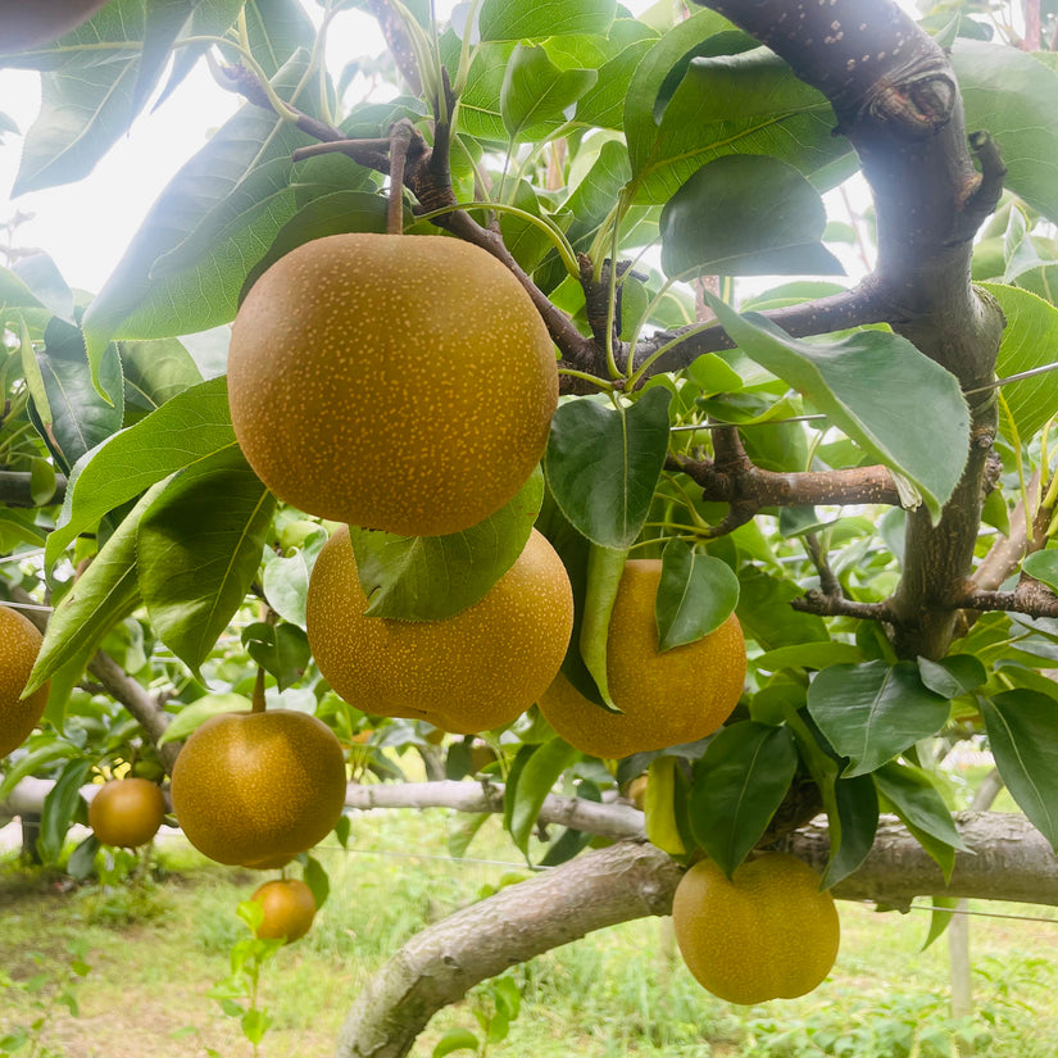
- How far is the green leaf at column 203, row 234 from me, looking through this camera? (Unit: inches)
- 15.5 in
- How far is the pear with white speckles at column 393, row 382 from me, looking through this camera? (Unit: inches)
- 13.2 in
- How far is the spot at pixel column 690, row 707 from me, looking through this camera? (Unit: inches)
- 21.9 in
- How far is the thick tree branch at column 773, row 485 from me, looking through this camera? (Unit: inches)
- 22.1 in
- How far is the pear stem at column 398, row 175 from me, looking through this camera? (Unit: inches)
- 14.1 in
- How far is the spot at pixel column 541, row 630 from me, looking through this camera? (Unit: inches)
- 18.4 in
